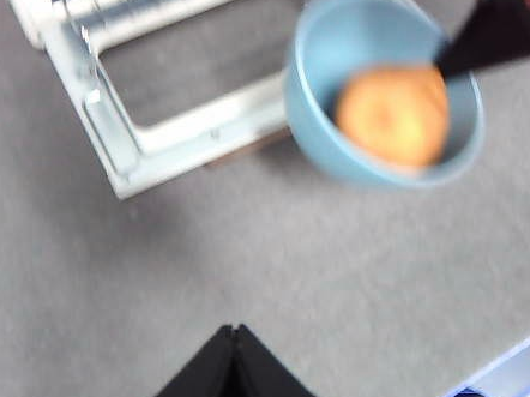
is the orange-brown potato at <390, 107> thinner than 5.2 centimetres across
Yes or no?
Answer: no
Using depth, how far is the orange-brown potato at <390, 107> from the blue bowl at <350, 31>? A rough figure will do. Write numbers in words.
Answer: seven centimetres
